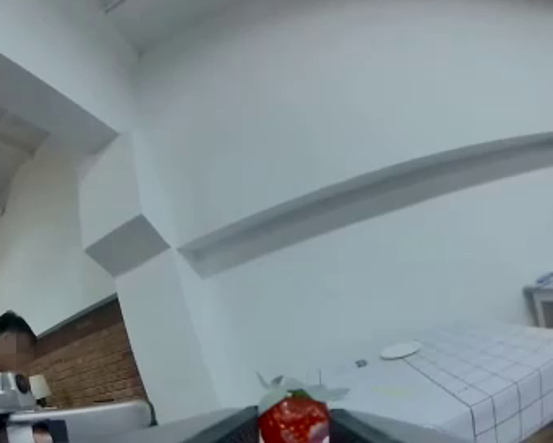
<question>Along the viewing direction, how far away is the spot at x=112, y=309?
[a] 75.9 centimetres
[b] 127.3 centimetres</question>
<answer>b</answer>
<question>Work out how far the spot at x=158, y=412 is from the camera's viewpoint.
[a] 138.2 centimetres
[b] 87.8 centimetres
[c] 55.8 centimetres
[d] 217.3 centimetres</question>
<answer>b</answer>
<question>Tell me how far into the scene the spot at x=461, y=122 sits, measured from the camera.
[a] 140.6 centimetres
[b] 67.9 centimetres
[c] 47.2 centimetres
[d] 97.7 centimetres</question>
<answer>d</answer>
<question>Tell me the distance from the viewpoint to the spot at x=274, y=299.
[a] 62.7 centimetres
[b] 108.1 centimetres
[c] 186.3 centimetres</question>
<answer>b</answer>
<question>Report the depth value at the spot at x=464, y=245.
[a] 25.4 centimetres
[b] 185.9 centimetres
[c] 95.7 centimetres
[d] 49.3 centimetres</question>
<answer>c</answer>
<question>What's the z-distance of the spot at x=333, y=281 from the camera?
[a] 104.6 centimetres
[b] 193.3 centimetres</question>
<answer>a</answer>
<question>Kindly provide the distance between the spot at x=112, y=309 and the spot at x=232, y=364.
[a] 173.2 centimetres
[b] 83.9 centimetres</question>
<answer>b</answer>
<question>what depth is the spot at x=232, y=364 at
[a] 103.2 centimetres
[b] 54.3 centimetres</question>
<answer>a</answer>
